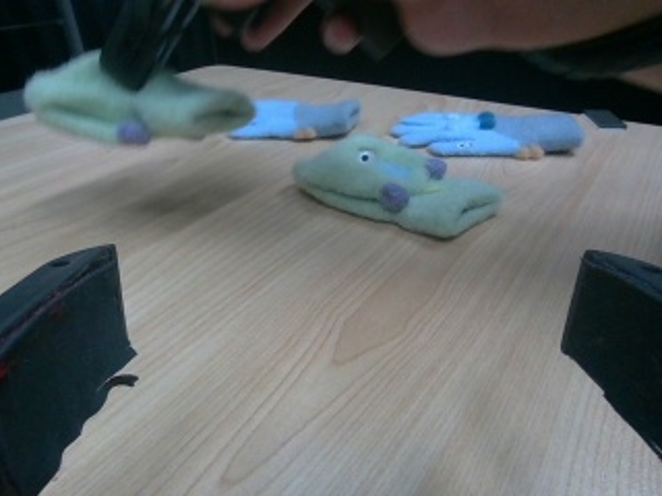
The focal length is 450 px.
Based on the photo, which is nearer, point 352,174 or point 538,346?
point 538,346

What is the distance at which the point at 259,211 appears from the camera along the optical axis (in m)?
0.276

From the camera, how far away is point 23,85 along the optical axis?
1.499 metres

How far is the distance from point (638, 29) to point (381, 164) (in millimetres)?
141

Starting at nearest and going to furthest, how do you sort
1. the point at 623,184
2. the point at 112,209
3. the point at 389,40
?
the point at 389,40 → the point at 112,209 → the point at 623,184

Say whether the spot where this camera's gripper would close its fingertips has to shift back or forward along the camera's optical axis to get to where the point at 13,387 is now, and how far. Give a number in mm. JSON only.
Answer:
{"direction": "back", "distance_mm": 56}

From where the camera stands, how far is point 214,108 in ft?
0.738

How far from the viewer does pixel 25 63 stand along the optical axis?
1472 mm

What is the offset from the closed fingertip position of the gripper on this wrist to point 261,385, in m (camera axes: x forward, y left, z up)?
(0.050, 0.028, -0.043)

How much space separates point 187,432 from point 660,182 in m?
0.325

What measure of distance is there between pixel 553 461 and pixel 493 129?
28.3 cm

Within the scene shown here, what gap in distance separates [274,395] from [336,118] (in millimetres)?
268

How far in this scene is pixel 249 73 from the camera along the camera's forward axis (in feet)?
1.961

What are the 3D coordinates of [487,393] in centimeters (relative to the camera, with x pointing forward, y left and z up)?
(16.3, -5.5, -5.2)

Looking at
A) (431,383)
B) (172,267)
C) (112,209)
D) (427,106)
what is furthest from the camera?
(427,106)

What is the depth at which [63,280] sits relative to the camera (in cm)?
7.1

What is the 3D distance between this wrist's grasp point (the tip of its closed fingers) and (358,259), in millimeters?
120

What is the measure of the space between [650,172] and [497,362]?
23.0 cm

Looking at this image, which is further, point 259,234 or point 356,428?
point 259,234

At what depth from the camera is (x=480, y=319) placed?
0.640ft

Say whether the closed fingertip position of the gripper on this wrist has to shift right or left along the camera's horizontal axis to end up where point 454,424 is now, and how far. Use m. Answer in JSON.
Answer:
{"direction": "right", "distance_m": 0.039}

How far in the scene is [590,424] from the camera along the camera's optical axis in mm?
153

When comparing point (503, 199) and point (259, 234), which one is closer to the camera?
point (259, 234)

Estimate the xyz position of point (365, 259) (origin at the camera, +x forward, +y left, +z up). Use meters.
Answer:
(0.233, -0.017, -0.006)

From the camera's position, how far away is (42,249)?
9.49 inches

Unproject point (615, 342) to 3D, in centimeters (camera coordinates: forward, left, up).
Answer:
(7.9, -4.8, -1.6)

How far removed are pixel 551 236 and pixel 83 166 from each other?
1.088ft
